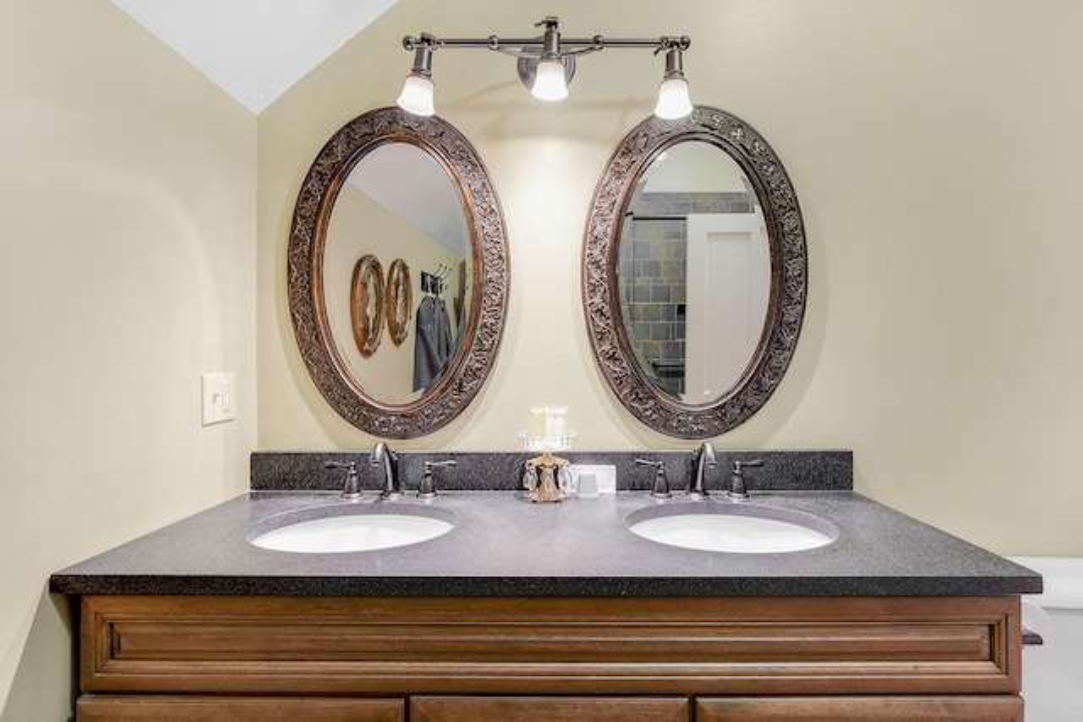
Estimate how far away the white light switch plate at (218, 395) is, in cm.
146.5
